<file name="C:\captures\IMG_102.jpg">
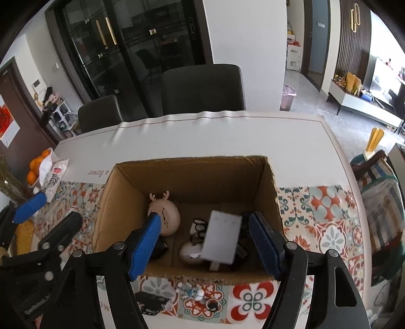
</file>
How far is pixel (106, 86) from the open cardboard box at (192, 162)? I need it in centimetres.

191 cm

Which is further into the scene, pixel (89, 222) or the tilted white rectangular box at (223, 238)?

pixel (89, 222)

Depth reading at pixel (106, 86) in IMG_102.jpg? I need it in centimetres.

136 cm

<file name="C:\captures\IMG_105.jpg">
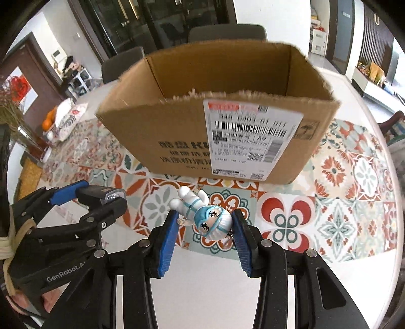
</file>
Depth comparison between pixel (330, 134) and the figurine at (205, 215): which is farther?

pixel (330, 134)

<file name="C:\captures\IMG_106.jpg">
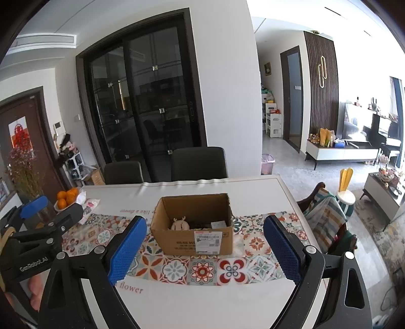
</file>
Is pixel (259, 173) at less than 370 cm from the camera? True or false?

true

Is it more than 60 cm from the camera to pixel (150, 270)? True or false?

false

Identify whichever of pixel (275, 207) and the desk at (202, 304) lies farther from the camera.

pixel (275, 207)

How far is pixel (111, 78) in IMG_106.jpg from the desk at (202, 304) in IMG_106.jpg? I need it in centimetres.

223 cm

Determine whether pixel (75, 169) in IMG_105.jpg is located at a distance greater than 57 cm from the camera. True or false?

false

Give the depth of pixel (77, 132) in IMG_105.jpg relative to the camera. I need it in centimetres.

44 cm

